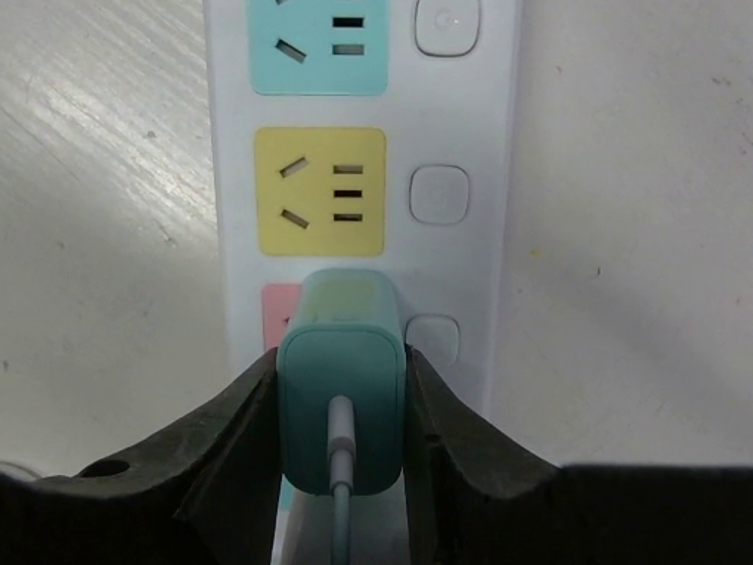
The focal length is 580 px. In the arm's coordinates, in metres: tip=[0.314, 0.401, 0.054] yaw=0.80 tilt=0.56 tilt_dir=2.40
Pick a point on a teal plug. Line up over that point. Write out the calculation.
Teal plug: at (341, 348)
Where the gripper would land: (344, 362)
Error right in the picture: about 0.001 m
Error up in the picture: about 0.015 m
Picture right, in the arm's axes = (cos(yaw), sin(yaw)) = (cos(0.80), sin(0.80)) = (0.697, 0.717)
Picture up, in the arm's axes = (-sin(yaw), cos(yaw)) = (-0.717, 0.697)
Move = error right * picture right + error up * picture up = 0.001 * (0.697, 0.717) + 0.015 * (-0.717, 0.697) = (-0.010, 0.011) m
Goal = tip + move = (0.314, 0.401) + (-0.010, 0.011) = (0.304, 0.412) m
Length of the move = sqrt((-0.010)^2 + 0.011^2) = 0.015 m
Lined up already (within 0.02 m)? 0.015 < 0.02, so yes
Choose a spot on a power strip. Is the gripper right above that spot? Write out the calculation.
Power strip: at (363, 56)
Where the gripper would land: (344, 362)
Error right in the picture: about 0.005 m
Error up in the picture: about 0.074 m
Picture right, in the arm's axes = (cos(yaw), sin(yaw)) = (cos(0.80), sin(0.80)) = (0.697, 0.717)
Picture up, in the arm's axes = (-sin(yaw), cos(yaw)) = (-0.717, 0.697)
Move = error right * picture right + error up * picture up = 0.005 * (0.697, 0.717) + 0.074 * (-0.717, 0.697) = (-0.050, 0.055) m
Goal = tip + move = (0.314, 0.401) + (-0.050, 0.055) = (0.264, 0.456) m
Length of the move = sqrt((-0.050)^2 + 0.055^2) = 0.074 m
Lined up (within 0.02 m)? 0.074 >= 0.02, so no
